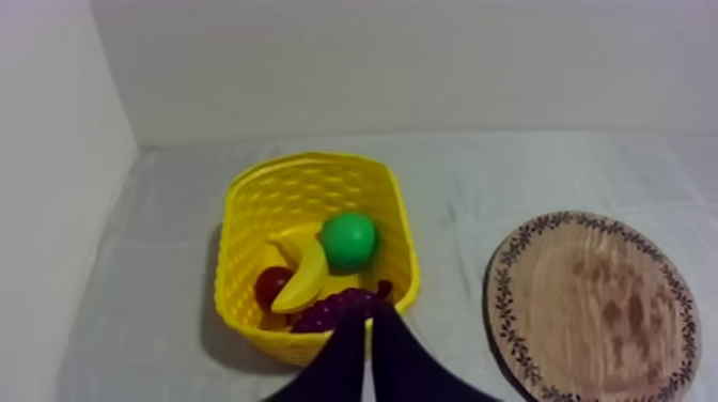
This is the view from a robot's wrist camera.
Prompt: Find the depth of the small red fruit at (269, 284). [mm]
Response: around 426 millimeters

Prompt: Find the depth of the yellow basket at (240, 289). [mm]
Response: around 402 millimeters

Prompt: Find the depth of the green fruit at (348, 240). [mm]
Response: around 448 millimeters

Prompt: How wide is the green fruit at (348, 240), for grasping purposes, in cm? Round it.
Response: around 6 centimeters

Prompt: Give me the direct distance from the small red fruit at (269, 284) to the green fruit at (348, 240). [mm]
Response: around 98 millimeters

